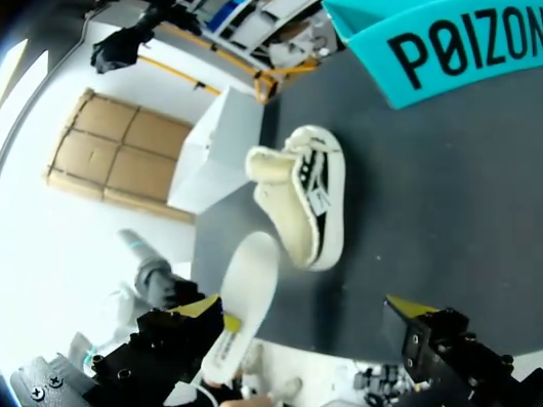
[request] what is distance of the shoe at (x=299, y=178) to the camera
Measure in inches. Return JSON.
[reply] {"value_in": 11.1}
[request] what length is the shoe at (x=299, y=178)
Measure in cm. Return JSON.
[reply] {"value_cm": 21.4}
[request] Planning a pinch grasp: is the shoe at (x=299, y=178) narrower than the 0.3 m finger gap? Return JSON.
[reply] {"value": true}
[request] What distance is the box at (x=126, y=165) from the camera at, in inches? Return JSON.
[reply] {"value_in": 42.9}
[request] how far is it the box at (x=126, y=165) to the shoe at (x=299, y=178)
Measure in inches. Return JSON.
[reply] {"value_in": 59.4}
